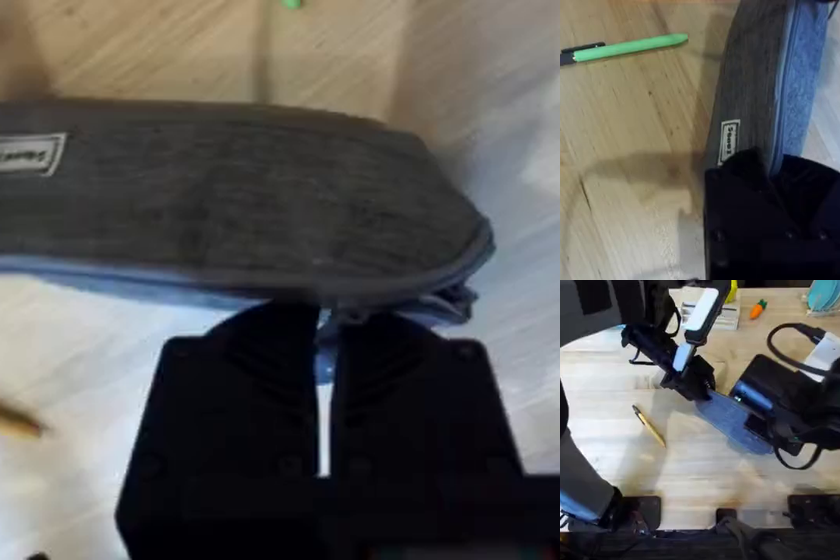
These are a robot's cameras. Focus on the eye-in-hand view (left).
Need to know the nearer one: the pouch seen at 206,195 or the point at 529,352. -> The pouch seen at 206,195
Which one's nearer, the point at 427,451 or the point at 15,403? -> The point at 427,451
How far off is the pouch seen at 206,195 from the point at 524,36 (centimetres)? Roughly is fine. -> 14 cm
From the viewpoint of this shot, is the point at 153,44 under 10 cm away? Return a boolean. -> False
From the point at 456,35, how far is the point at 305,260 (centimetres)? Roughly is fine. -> 12 cm
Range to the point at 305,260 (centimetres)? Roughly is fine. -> 19 cm
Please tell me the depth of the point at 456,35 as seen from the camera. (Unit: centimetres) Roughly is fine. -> 22 cm
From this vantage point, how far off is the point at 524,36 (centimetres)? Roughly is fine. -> 22 cm
